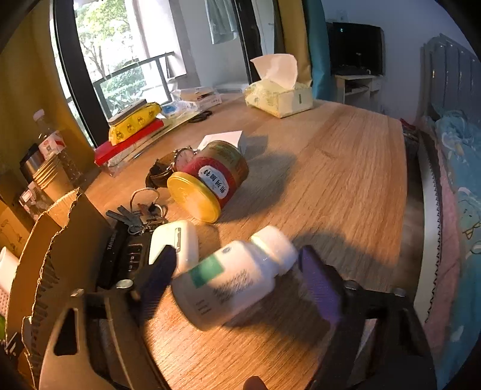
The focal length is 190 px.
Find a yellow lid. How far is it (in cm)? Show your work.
Pixel: (188, 190)
Endpoints: (170, 176), (218, 217)
Apparent span = √((218 − 170)² + (217 − 176)²) = 63 px
Real span ≈ 5.4 cm
Depth = focal length × real span / apparent span = 190 × 5.4 / 63 = 16.3 cm
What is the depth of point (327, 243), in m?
0.136
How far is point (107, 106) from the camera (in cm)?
162.4
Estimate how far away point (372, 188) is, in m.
0.162
